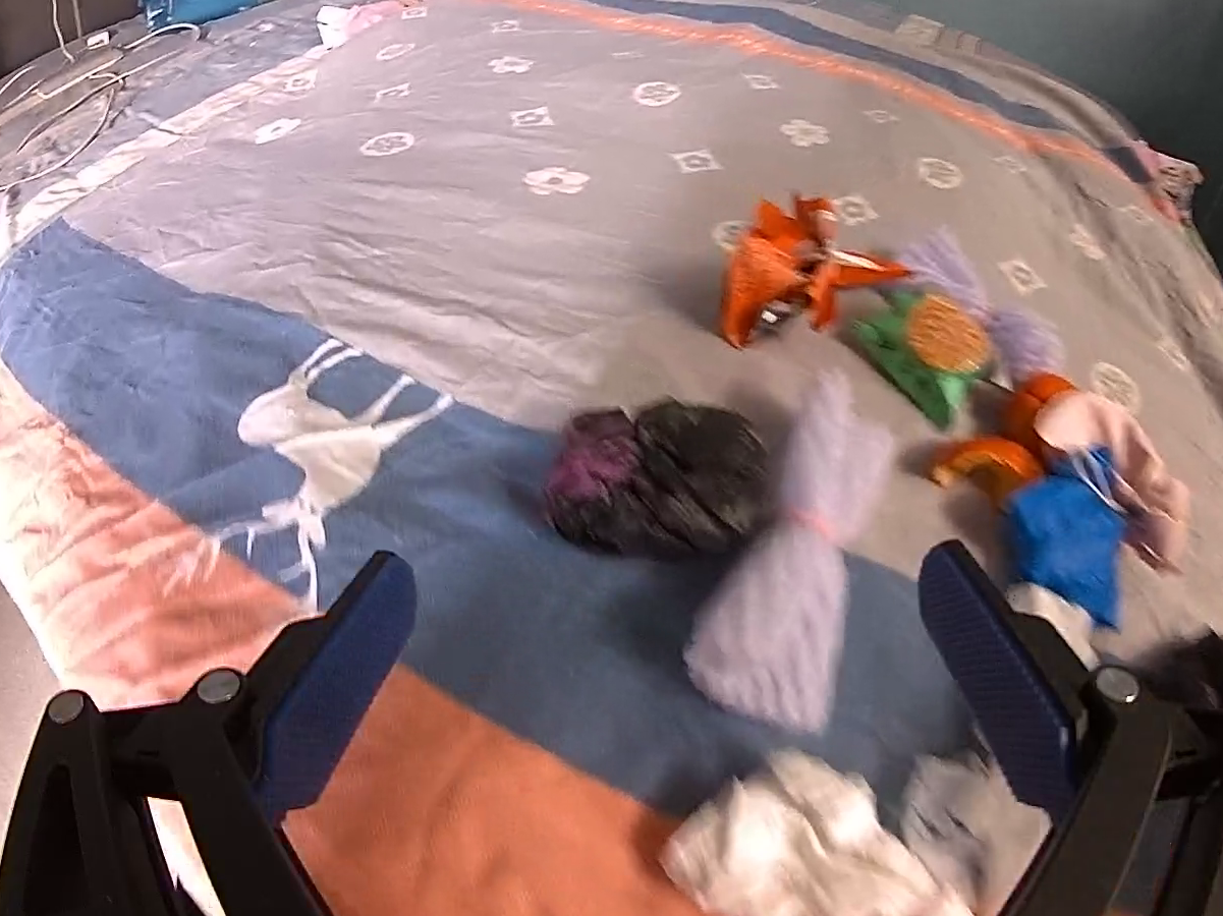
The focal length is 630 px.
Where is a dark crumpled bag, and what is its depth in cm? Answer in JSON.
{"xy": [655, 475], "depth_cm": 21.7}
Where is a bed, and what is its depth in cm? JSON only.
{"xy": [483, 175], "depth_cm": 44.8}
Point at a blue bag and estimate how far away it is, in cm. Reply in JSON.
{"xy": [1066, 527], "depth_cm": 24.0}
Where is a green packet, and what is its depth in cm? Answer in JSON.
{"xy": [931, 347], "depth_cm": 31.8}
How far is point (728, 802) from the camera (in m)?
0.157
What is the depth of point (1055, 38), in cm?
119.8
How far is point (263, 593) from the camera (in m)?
0.192
